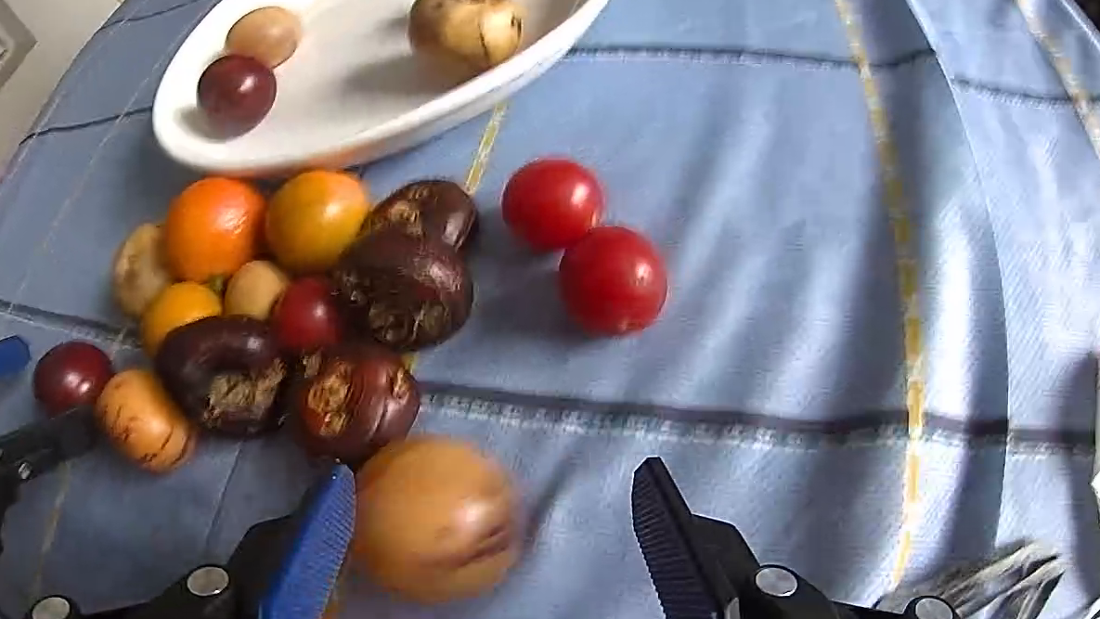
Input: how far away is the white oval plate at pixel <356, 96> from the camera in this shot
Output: Approximately 0.246 m.
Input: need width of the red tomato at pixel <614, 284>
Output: Approximately 0.030 m.
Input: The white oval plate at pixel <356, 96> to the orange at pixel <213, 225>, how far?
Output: Approximately 0.098 m.
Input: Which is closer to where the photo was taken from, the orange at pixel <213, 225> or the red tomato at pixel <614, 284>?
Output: The red tomato.
